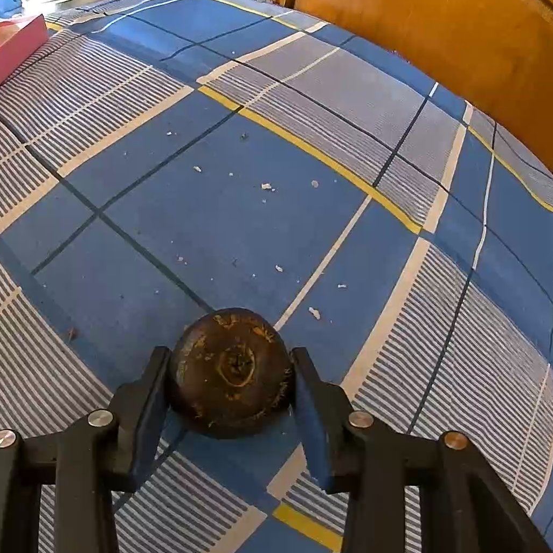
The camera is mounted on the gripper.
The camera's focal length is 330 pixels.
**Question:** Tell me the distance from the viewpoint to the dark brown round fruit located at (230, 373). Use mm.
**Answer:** 101

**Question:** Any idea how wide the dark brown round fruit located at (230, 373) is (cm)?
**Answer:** 4.0

